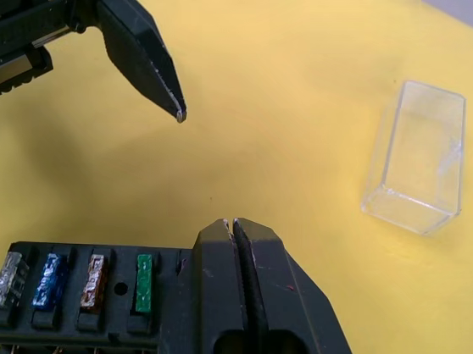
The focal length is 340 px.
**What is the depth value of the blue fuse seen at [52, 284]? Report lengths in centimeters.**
That's 11.9 cm.

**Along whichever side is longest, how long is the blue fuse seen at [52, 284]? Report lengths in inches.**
About 0.8 in.

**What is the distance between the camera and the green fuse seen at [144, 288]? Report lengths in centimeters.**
Roughly 12.2 cm.

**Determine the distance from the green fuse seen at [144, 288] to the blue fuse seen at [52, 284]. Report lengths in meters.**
I get 0.033 m.

